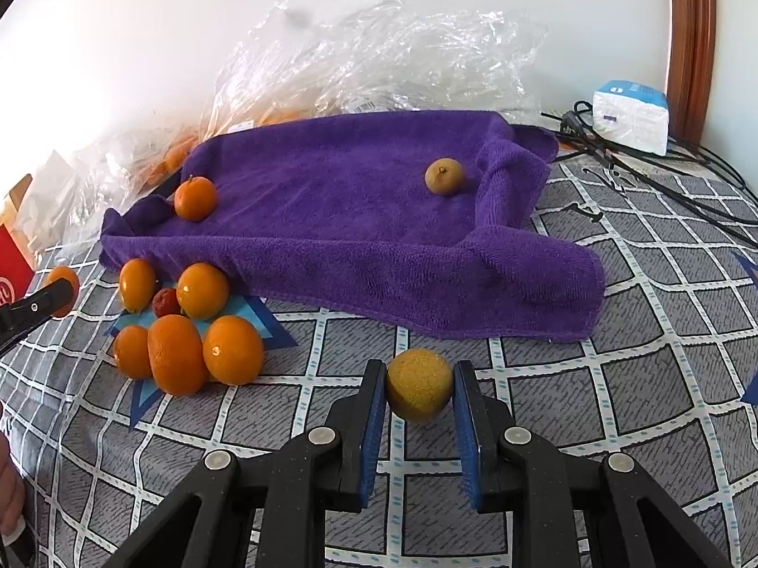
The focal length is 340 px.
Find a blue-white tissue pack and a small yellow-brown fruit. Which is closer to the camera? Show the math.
Blue-white tissue pack: at (630, 113), depth ≈ 28.1 cm
Small yellow-brown fruit: at (420, 375), depth ≈ 10.5 cm
Depths: 10.5 < 28.1
Closer to the camera: small yellow-brown fruit
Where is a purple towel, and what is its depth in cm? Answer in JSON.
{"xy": [327, 214], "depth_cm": 23.7}
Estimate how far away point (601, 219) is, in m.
0.198
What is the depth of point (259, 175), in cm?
30.7
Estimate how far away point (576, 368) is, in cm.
13.5
